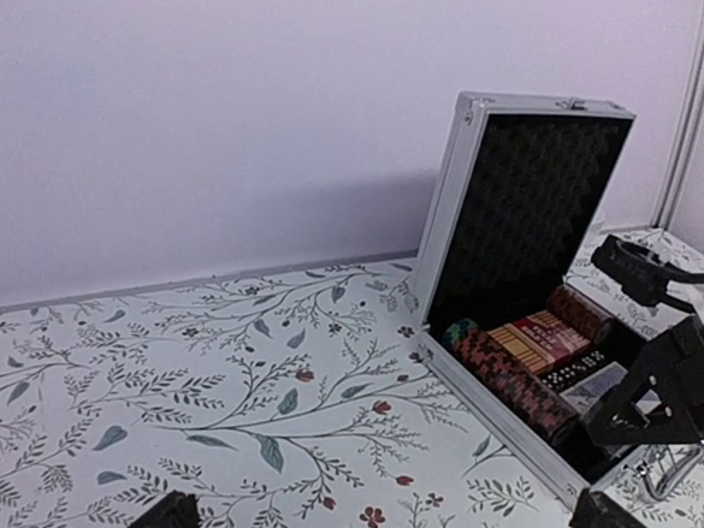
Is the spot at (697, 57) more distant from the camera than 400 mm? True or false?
True.
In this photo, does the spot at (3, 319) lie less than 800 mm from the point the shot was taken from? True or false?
True.
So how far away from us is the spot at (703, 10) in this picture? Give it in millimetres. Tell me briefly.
From the viewpoint of this photo, the spot at (703, 10) is 614 mm away.
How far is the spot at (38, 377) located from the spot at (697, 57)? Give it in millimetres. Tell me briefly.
distance from the spot at (38, 377) to the spot at (697, 57) is roughly 1061 mm
